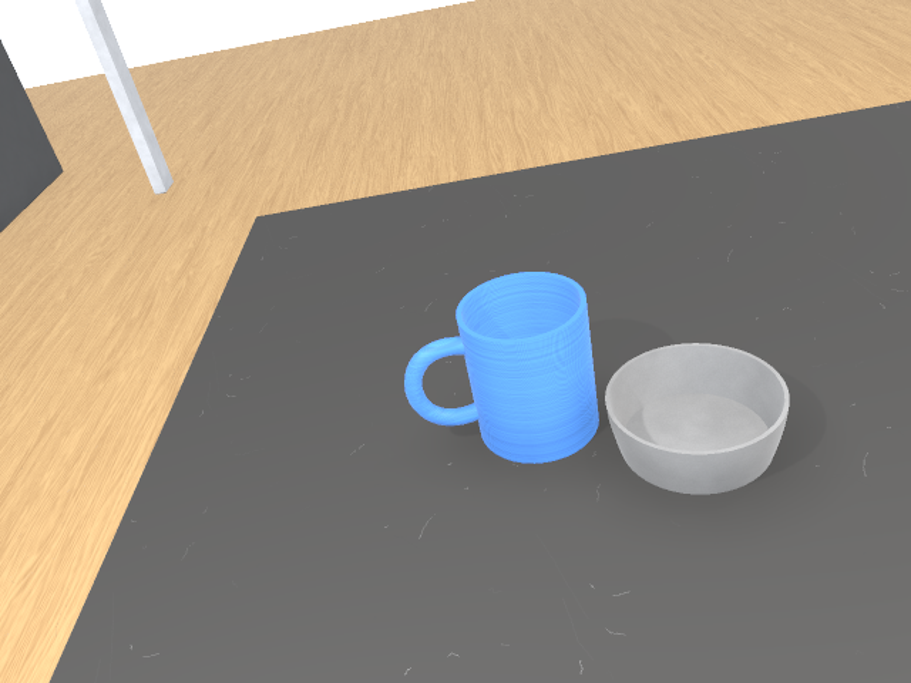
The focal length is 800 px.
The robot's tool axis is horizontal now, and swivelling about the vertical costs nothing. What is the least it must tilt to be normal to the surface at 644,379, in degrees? 10
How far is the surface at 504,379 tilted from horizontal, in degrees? 90
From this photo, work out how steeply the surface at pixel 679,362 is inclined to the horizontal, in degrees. 82
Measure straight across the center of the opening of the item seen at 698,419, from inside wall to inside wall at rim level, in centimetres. 9
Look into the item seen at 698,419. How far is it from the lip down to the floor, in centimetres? 3
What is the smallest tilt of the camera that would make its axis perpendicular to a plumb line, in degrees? 33
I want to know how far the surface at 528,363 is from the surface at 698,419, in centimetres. 11
